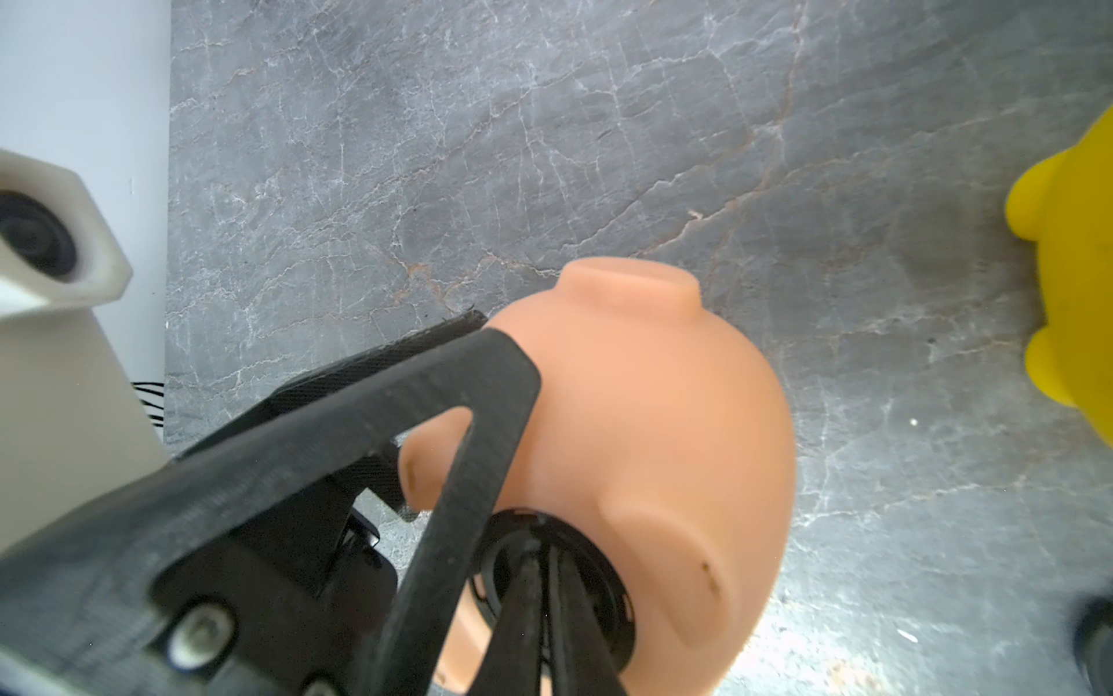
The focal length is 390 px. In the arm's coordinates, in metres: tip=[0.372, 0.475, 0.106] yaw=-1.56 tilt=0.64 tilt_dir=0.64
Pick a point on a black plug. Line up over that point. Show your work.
Black plug: pixel (607, 577)
Going straight down, the gripper lands at: (626, 473)
Error right in the image ≈ 0.017 m (measured parallel to the ground, though from here the point appears left of the landing spot)
Error up in the image ≈ 0.005 m (measured parallel to the ground, though from here the point appears below the landing spot)
Image right, in the arm's axes = (cos(yaw), sin(yaw)) = (cos(-1.56), sin(-1.56)) = (0.011, -1.000)
Image up, in the arm's axes = (-sin(yaw), cos(yaw)) = (1.000, 0.011)
Move = error right * image right + error up * image up = 0.017 * (0.011, -1.000) + 0.005 * (1.000, 0.011) = (0.005, -0.017) m
Target = tip + move = (0.372, 0.475) + (0.005, -0.017) = (0.377, 0.458) m
Distance to move = sqrt(0.005^2 + (-0.017)^2) = 0.018 m
Lined up before moving (within 0.02 m)? 0.018 < 0.02, so yes
